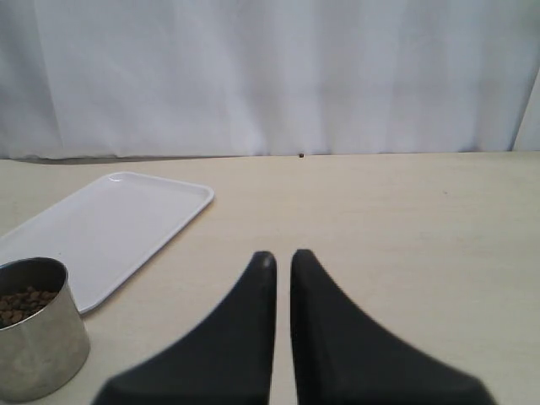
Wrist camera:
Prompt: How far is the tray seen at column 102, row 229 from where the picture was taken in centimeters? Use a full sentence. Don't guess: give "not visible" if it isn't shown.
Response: The range from the camera to the tray seen at column 102, row 229 is 53.4 cm.

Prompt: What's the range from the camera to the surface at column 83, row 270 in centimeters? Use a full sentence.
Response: Relative to the camera, the surface at column 83, row 270 sits at a depth of 46.0 cm.

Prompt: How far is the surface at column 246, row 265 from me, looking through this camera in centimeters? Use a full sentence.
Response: The surface at column 246, row 265 lies at roughly 45.7 cm from the camera.

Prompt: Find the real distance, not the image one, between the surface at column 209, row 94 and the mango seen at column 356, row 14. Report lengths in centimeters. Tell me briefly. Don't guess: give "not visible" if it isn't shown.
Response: not visible

